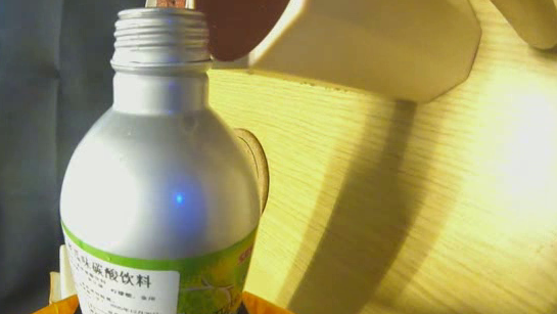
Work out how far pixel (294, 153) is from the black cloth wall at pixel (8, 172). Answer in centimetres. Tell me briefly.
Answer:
roughly 62 centimetres
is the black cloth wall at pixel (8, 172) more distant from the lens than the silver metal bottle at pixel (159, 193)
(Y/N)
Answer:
Y.
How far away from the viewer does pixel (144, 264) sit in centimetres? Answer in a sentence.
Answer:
I'd estimate 8 centimetres.
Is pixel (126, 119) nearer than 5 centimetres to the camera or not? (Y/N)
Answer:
N.
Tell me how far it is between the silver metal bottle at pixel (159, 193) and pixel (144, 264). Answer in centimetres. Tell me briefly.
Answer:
Around 2 centimetres, point to point.
